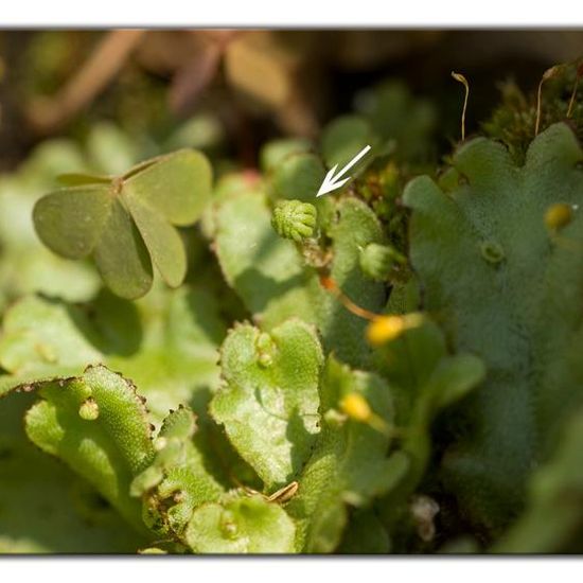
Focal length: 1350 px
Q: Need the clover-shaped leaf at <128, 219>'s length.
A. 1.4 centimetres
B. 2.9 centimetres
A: A.
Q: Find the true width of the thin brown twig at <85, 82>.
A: 0.3 centimetres.
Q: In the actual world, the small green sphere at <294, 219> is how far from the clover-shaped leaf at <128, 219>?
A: 1.6 centimetres.
